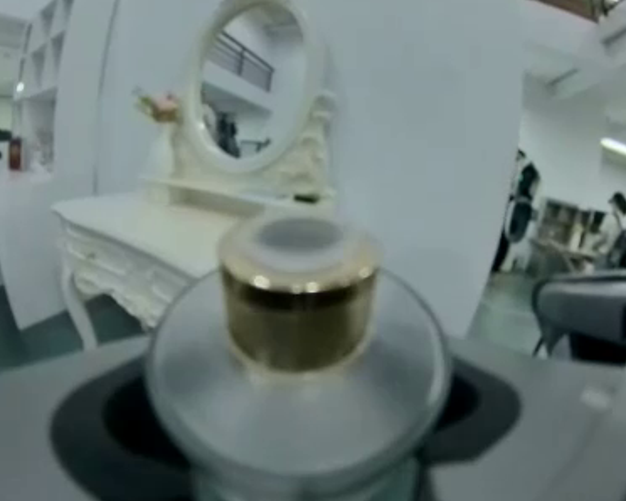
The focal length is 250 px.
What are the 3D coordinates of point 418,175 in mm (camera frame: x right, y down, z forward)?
(316, -214, 708)

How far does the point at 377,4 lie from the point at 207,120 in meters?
0.723

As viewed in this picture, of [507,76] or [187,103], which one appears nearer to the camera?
[507,76]

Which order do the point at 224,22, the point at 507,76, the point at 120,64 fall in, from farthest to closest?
the point at 120,64, the point at 224,22, the point at 507,76

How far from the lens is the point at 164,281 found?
0.511 metres

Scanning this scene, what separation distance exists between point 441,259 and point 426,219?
140 mm

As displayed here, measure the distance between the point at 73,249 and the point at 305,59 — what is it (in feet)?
3.098

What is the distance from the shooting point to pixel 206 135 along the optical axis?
32.06 inches

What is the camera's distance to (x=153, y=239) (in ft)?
1.723

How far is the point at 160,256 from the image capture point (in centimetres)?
47.8

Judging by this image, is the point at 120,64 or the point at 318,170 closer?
the point at 318,170

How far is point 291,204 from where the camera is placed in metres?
0.673

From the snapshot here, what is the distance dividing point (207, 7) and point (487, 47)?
103.5 cm

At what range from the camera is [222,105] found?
0.786m

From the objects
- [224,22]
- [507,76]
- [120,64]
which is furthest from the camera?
[120,64]

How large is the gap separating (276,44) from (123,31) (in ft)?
3.217

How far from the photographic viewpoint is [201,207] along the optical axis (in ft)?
2.720

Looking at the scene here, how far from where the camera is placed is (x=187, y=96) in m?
0.755

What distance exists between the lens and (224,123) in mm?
806

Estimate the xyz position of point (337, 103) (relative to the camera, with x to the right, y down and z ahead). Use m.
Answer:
(0.082, -0.450, 0.697)

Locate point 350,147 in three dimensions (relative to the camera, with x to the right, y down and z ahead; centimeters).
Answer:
(12.0, -31.4, 73.1)

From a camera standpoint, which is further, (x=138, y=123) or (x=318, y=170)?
(x=138, y=123)

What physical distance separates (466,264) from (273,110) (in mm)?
802
